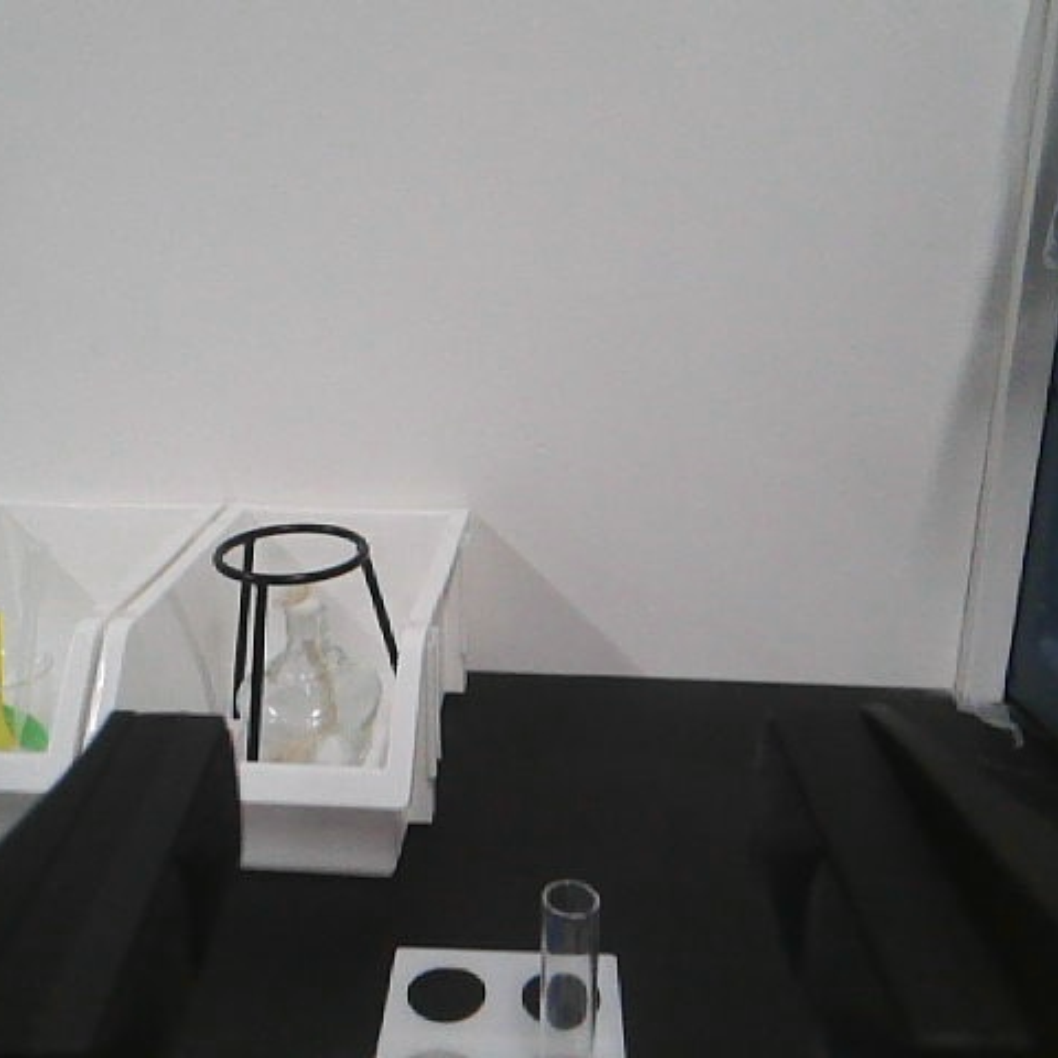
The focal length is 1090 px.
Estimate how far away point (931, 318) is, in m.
0.631
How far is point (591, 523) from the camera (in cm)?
68.7
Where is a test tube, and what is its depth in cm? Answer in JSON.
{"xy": [569, 902], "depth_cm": 28.5}
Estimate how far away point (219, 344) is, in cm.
67.2
